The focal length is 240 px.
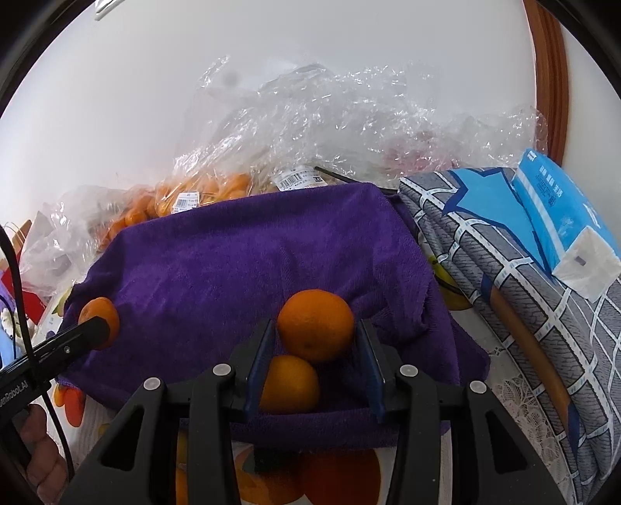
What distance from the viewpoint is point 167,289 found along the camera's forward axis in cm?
19.7

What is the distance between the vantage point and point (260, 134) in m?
0.292

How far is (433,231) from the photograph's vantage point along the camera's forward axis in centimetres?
17.3

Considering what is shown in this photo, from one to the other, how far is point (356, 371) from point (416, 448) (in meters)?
0.077

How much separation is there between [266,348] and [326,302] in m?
0.037

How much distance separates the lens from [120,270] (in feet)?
0.733

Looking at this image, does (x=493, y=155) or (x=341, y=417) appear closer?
(x=341, y=417)

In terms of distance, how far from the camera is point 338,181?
24.8cm

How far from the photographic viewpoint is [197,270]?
211 millimetres

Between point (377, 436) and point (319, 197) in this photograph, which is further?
point (319, 197)

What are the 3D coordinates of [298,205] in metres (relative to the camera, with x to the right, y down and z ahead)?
(-0.017, -0.058, 0.233)

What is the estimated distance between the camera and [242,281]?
19.3cm

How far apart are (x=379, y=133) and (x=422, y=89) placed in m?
0.118

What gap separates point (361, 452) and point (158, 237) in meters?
0.289

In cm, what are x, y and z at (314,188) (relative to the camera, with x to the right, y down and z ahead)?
(0.0, -7.6, 23.0)

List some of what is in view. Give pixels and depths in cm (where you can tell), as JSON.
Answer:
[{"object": "smaller orange", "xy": [289, 382], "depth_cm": 10.1}, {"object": "blue star", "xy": [495, 199], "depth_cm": 17.2}, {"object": "blue tissue pack", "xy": [559, 209]}]

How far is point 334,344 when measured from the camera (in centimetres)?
11.0

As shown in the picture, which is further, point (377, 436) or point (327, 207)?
point (327, 207)
